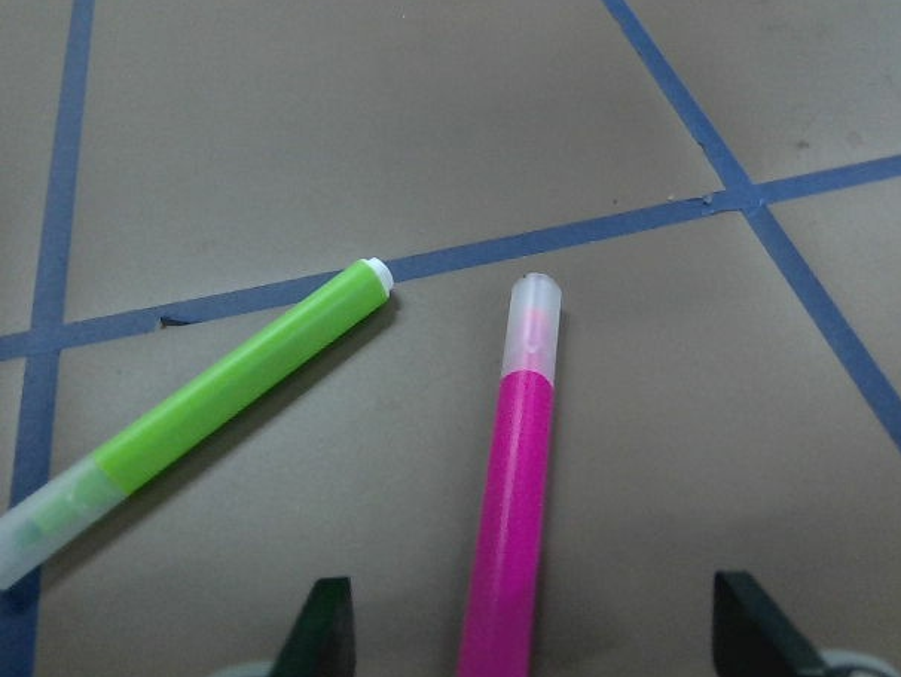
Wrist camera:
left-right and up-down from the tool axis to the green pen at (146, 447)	Left 3.9 inches and up 1.2 inches.
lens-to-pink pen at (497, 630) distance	6.2 inches.
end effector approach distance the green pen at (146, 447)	1.0 inches.
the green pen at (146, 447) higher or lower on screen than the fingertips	Higher.
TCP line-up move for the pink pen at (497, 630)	Left 0.3 inches and down 0.2 inches.
